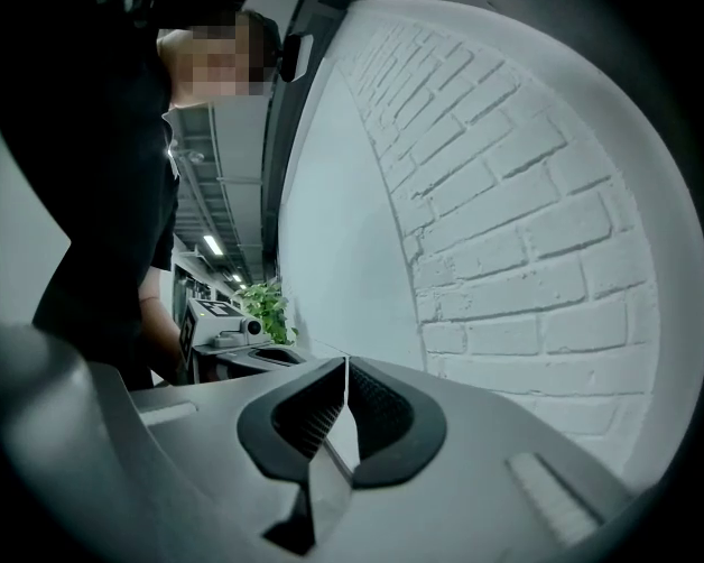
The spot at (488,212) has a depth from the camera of two hundred nine millimetres.
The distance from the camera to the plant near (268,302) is one thousand three hundred sixty-two millimetres.
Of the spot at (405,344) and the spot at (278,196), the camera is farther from the spot at (278,196).
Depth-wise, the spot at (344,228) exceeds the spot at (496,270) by four hundred twenty millimetres.
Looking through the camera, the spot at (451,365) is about two hundred eighty-three millimetres away.
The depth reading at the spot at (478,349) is two hundred thirty-nine millimetres.
